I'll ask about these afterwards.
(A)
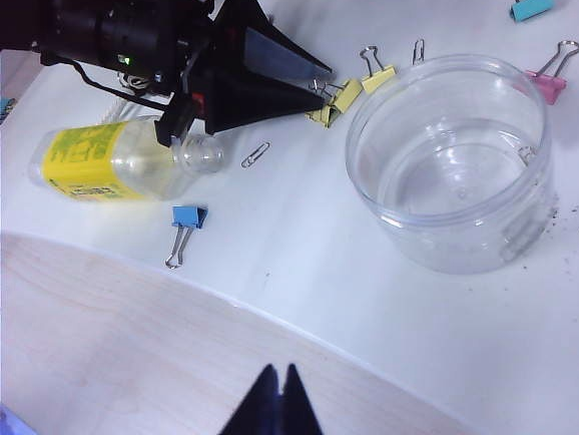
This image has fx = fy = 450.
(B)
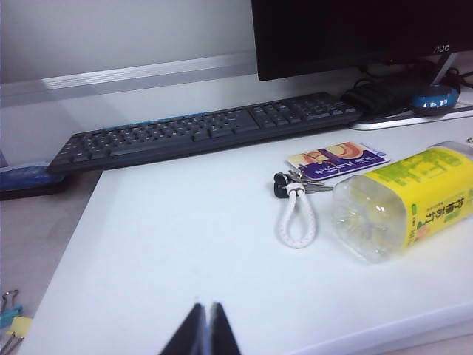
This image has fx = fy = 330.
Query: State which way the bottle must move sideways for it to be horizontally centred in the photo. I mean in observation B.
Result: Left
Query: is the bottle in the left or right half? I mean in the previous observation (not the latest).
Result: Left
